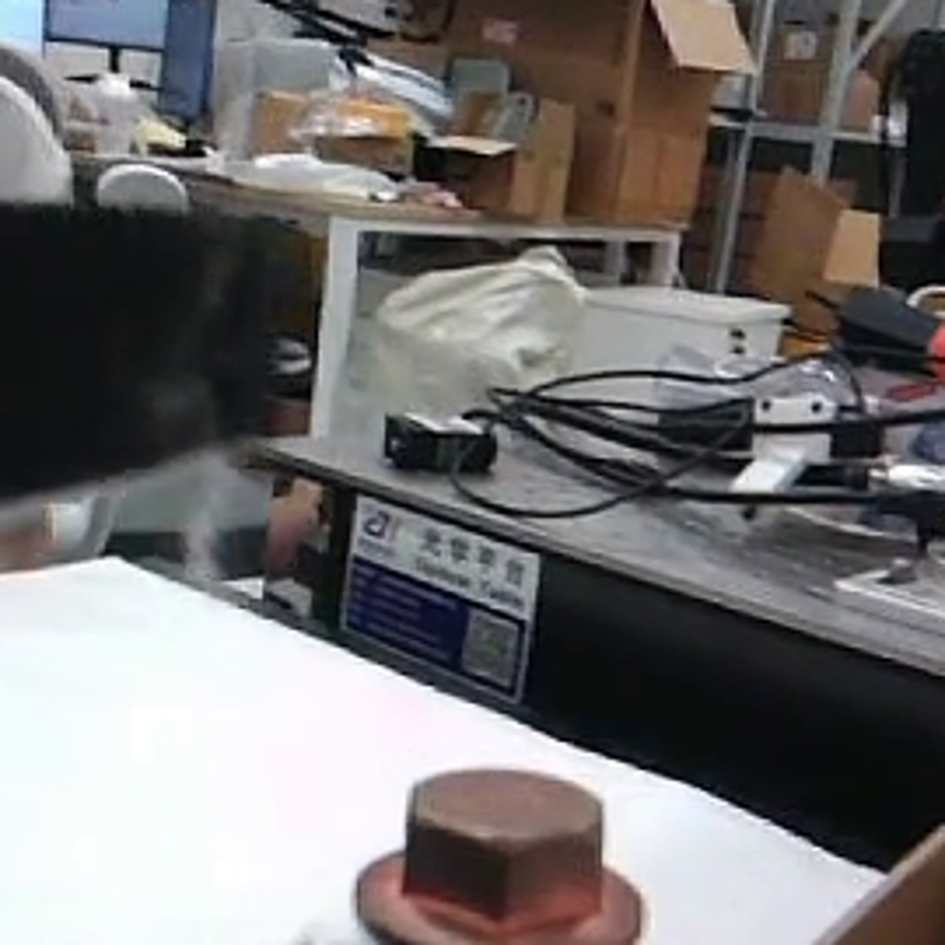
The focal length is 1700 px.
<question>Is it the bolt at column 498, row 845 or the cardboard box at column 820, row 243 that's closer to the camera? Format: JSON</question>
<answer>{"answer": "bolt"}</answer>
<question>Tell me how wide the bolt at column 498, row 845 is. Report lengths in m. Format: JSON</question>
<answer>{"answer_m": 0.013}</answer>
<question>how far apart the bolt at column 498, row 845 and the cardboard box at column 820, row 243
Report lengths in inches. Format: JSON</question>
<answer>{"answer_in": 124.4}</answer>
